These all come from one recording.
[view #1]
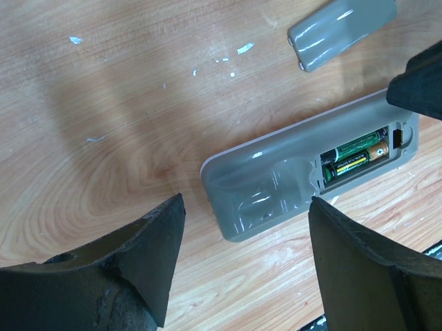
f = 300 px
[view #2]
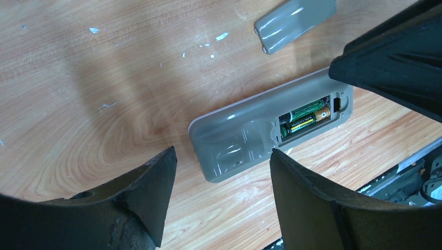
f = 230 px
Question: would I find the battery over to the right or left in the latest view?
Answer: Right.

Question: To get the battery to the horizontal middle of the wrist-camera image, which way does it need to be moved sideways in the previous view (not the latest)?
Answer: Left.

